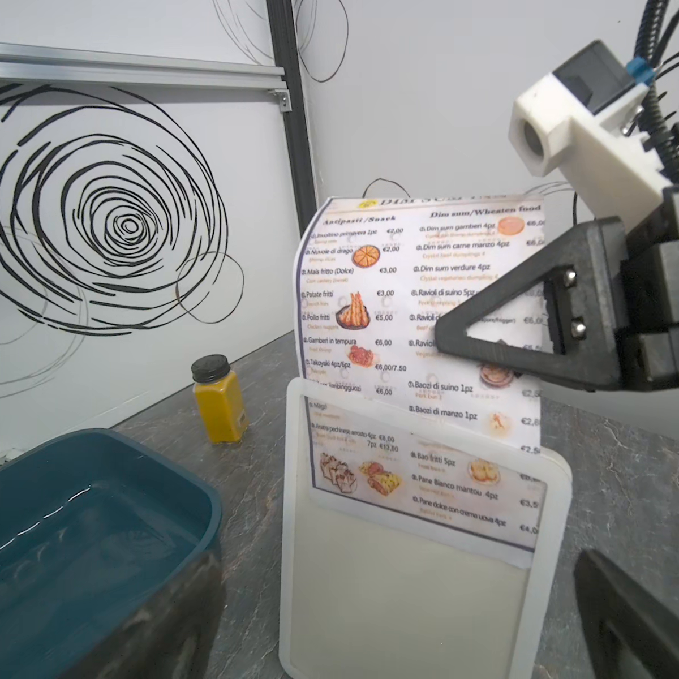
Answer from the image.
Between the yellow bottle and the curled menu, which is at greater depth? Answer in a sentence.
The yellow bottle is further.
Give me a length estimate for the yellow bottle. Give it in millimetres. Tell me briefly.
112 mm or so.
